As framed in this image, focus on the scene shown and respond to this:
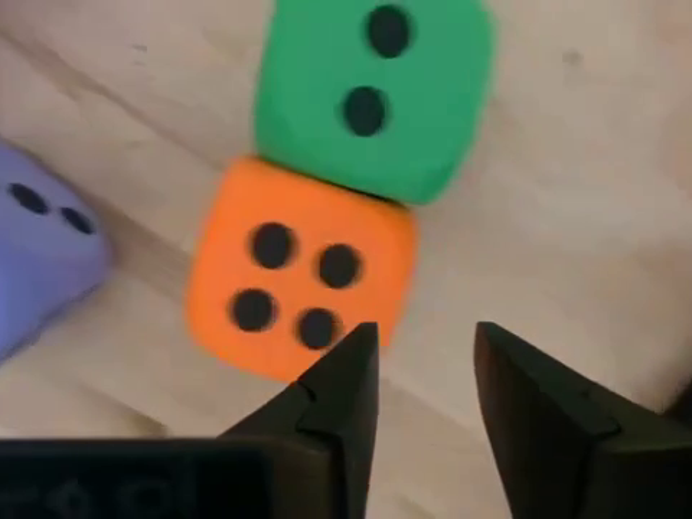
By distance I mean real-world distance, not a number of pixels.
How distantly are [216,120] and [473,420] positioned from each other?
0.716 feet

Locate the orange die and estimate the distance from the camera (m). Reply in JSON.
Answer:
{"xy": [302, 270], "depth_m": 0.165}

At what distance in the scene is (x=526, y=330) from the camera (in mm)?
264

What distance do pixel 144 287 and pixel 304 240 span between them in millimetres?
126

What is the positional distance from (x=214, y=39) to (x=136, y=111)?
50 mm

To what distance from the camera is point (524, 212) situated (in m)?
0.249

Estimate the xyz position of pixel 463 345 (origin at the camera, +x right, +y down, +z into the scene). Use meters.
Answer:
(0.068, 0.049, 0.264)

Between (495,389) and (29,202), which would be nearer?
(495,389)

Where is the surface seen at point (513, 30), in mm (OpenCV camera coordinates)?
(84, -114, 229)

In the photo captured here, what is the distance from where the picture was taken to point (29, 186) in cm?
21.2

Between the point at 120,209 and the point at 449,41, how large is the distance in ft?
0.579

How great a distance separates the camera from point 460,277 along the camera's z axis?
25.5 cm

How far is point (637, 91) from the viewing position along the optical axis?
0.777 feet

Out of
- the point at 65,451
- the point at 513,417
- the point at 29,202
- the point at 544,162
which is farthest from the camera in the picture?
the point at 544,162

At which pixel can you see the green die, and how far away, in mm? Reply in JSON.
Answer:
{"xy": [371, 88], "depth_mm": 151}

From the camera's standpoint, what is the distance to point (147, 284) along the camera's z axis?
24.9cm

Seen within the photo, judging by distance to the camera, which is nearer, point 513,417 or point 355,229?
point 513,417

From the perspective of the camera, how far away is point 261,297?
0.167 metres

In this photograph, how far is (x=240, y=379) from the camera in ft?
0.862
